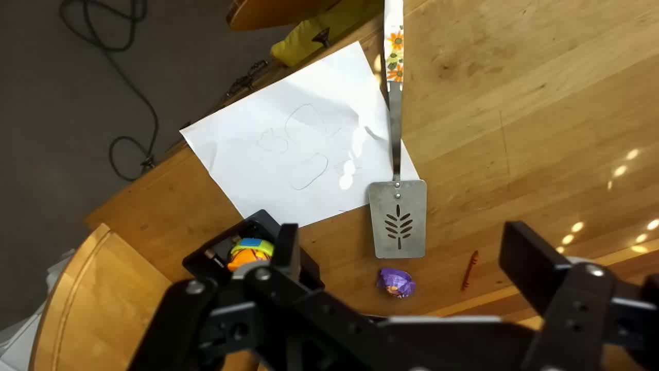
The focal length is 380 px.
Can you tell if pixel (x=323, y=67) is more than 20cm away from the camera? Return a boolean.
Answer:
True
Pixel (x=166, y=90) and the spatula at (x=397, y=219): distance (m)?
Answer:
1.122m
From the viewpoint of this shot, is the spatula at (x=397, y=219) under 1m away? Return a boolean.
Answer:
True
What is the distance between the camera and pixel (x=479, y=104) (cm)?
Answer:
About 45.7cm.
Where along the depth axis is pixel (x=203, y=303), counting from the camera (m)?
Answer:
0.101m.
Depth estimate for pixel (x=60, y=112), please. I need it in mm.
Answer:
About 1442mm.
